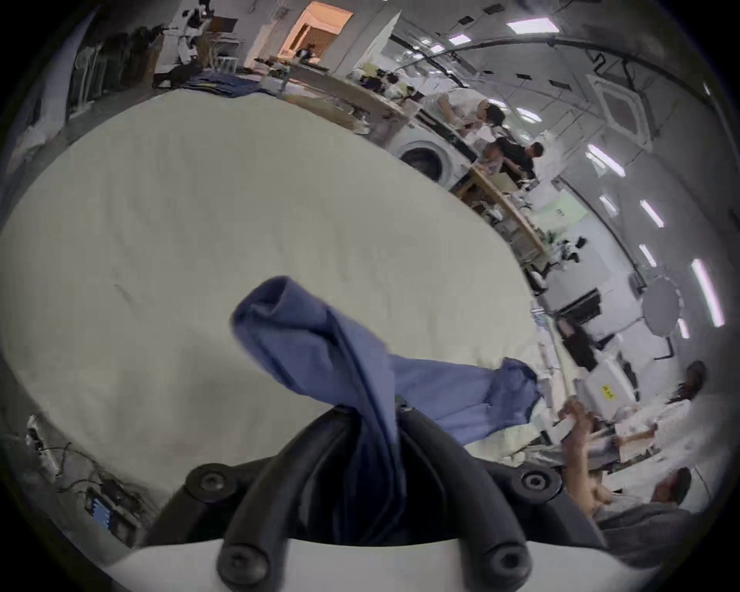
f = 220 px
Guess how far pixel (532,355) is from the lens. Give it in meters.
Maybe 0.630 meters.
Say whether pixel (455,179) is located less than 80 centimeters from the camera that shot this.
No
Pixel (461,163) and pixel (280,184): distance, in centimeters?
Roughly 144.8 centimeters.
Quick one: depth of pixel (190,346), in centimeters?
16.1 centimeters or so.
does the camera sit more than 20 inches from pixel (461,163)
Yes
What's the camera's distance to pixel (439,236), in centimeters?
60.7 centimeters from the camera.
